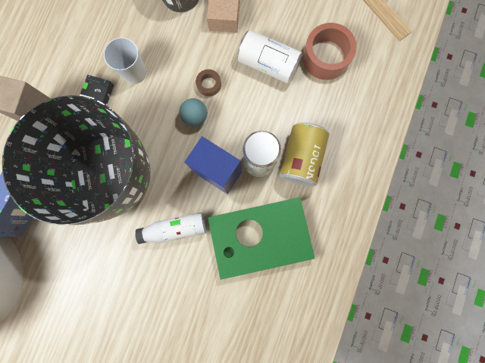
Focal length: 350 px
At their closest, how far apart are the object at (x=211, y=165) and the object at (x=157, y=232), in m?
0.058 m
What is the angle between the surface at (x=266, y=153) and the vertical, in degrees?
90 degrees
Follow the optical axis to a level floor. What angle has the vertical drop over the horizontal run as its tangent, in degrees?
82 degrees
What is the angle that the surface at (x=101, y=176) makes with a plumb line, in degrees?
90 degrees
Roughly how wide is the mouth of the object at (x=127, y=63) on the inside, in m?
0.063 m
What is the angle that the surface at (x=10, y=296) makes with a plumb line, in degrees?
1 degree
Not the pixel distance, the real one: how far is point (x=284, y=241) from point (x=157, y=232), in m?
0.244 m
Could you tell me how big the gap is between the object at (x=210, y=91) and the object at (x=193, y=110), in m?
0.023 m
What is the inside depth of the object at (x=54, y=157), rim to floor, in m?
0.172 m
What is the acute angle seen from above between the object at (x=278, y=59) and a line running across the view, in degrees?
26 degrees
